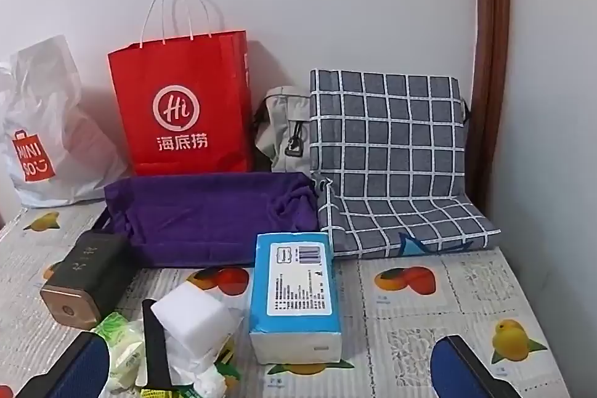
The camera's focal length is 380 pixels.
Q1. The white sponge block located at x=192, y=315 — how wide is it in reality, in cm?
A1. Close to 5.3 centimetres.

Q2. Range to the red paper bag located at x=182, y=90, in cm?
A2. 61.3 centimetres or so.

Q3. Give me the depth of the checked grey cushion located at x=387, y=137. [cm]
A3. Looks like 58.6 centimetres.

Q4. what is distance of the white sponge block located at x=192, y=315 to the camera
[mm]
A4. Around 330 millimetres.

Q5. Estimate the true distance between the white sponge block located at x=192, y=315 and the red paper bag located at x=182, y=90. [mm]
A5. Estimated: 431 millimetres.

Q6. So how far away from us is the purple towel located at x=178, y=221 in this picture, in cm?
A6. The camera is 61.1 centimetres from the purple towel located at x=178, y=221.

